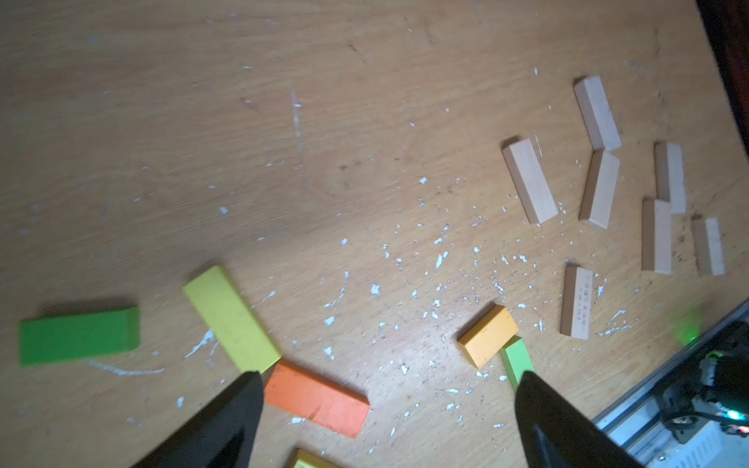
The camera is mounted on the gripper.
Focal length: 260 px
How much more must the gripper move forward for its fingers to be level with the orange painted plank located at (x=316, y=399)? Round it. around 0.08 m
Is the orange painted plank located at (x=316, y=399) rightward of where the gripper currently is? no
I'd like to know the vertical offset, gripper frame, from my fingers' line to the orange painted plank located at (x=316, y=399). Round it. down 0.13 m
